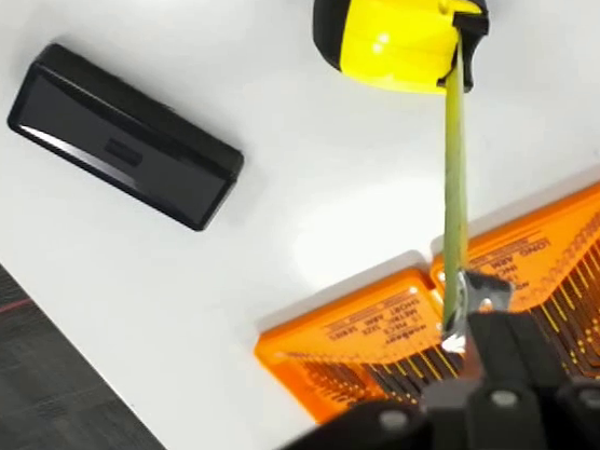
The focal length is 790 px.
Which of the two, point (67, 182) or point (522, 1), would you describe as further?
point (67, 182)

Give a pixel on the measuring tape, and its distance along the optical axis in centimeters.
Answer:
(398, 22), 33.7 centimeters

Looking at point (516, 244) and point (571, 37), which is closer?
point (571, 37)

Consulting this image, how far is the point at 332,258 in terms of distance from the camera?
1.664 feet

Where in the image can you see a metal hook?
(485, 291)

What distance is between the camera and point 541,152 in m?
0.451

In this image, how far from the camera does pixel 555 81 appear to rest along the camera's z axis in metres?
0.428

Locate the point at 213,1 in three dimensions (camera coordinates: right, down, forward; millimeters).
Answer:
(-44, -116, 426)

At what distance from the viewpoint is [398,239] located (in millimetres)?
493

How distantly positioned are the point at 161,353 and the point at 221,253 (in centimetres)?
10.4

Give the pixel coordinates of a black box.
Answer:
(124,134)

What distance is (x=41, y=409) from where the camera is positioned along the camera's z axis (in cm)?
218.0

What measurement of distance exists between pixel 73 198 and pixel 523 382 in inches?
16.33

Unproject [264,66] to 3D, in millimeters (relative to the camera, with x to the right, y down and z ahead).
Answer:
(-18, -86, 443)

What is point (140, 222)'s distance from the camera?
0.510m

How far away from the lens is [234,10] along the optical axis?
1.403ft

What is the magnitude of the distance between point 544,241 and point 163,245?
0.786ft

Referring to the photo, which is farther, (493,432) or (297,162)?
(297,162)

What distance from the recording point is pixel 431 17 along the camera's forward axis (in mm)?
337

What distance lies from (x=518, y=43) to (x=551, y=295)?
15.8 centimetres
